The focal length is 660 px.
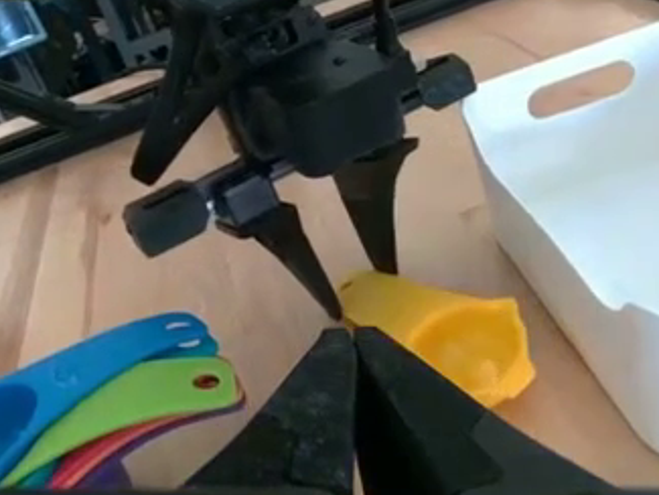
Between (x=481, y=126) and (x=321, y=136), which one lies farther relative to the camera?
(x=481, y=126)

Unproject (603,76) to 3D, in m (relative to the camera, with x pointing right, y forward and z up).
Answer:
(0.147, 0.365, 0.093)

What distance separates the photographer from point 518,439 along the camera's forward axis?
69 mm

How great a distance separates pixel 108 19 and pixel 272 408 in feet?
9.473

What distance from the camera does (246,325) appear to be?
14.06 inches

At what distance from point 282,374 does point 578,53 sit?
0.727 feet

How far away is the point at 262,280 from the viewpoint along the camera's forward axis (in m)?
0.385

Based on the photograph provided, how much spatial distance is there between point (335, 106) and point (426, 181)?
0.188m

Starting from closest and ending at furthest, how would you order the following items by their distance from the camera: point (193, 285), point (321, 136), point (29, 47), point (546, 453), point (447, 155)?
point (546, 453) → point (321, 136) → point (193, 285) → point (447, 155) → point (29, 47)

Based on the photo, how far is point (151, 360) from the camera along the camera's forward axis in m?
0.259

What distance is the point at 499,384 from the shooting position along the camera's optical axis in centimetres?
26.8

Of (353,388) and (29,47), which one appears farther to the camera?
(29,47)

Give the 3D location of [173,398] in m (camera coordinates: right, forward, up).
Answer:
(-0.058, 0.242, -0.056)

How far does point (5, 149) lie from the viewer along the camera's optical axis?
630mm

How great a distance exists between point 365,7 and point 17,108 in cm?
35.1

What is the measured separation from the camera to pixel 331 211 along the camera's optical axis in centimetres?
42.6

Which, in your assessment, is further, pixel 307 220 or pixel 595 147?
pixel 307 220

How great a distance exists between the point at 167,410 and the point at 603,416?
0.545ft

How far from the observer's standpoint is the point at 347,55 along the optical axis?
0.869ft

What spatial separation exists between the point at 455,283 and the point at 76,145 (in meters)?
0.423

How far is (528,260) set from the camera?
0.308 meters

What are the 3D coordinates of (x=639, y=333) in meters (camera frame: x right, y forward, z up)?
(0.096, 0.212, -0.027)

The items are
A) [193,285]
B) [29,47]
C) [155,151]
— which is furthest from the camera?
[29,47]
